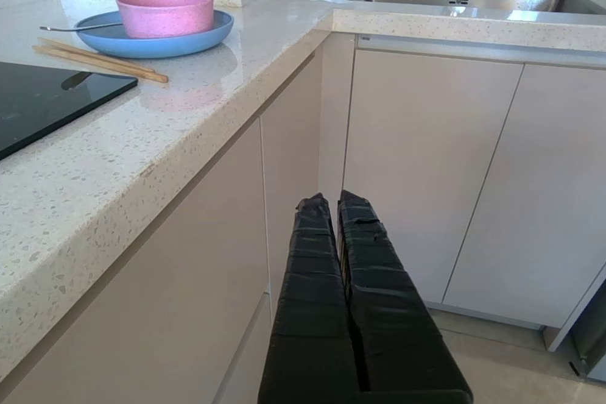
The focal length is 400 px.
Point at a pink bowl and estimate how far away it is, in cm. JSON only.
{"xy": [156, 19], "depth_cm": 43.0}
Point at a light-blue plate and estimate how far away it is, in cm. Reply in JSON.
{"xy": [107, 40], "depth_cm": 42.8}
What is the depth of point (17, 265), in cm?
18.7
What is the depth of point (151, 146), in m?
0.283
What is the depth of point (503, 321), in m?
1.124
